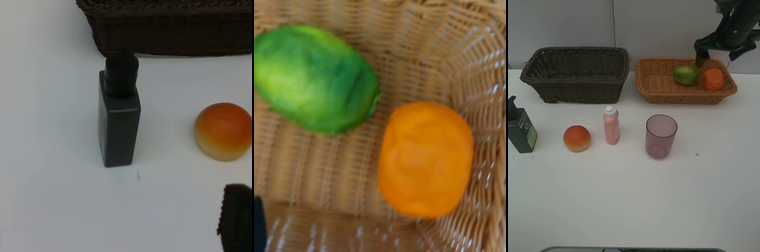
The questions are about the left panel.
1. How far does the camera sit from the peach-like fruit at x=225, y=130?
410mm
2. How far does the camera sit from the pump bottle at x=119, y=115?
342mm
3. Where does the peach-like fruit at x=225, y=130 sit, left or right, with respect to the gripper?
right
